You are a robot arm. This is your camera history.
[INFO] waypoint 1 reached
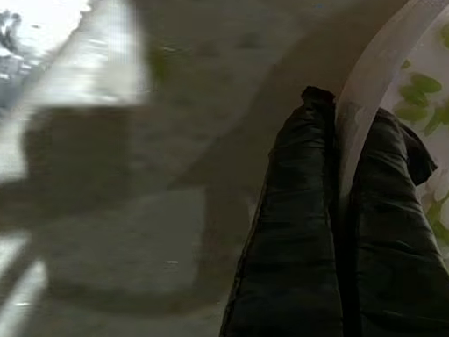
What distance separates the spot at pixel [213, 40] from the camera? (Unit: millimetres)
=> 152
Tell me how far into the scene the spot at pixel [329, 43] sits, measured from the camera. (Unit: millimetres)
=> 158
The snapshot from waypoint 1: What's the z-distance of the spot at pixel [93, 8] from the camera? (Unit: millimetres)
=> 146
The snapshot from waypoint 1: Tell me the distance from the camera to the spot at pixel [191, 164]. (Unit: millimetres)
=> 160
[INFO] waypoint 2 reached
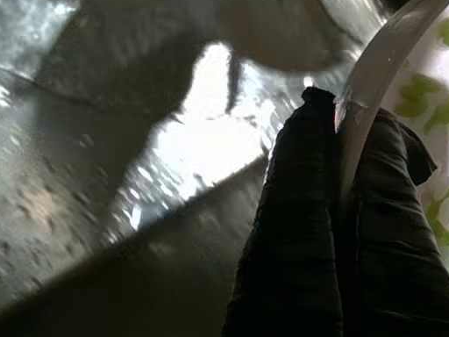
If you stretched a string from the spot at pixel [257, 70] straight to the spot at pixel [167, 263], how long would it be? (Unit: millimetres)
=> 169
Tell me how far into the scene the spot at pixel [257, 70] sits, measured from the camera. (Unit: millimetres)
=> 423
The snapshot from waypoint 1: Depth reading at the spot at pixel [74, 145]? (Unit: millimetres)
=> 154
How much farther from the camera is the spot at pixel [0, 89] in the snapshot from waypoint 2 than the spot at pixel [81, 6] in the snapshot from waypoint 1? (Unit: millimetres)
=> 261
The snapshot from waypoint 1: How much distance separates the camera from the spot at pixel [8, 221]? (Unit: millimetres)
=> 156
